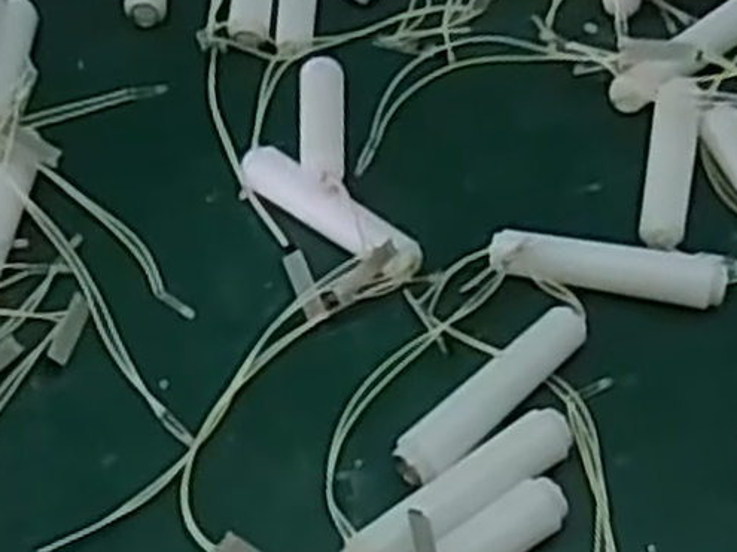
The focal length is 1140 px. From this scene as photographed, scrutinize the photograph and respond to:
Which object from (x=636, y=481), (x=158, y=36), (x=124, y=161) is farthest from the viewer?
(x=158, y=36)

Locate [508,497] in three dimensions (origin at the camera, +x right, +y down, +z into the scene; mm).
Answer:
(46, 73, 375)

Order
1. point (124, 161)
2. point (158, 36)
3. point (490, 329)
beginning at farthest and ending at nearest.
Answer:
point (158, 36), point (124, 161), point (490, 329)

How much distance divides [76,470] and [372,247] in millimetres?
139

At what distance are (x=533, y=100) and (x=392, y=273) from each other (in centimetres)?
12.9

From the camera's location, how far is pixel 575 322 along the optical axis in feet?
1.409

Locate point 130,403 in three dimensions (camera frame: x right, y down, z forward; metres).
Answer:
(-0.090, 0.048, 0.429)

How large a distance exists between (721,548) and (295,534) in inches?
5.63

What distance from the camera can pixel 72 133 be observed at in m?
0.524

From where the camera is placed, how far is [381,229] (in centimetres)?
45.1

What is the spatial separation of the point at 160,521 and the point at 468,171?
209 mm

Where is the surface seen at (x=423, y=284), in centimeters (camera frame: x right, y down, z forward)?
(2.2, 0.4, 45.2)

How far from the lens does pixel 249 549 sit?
368 millimetres

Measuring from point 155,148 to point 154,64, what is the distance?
61mm

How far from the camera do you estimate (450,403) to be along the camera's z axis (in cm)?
40.3

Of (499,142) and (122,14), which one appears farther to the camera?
(122,14)

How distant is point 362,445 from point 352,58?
0.702ft

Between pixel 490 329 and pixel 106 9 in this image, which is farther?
pixel 106 9

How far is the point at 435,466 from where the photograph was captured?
0.389m

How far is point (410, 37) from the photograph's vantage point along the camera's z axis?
560 mm

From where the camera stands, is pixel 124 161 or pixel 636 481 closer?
pixel 636 481

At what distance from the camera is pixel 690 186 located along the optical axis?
0.479 metres

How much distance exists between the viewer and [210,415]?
423 millimetres
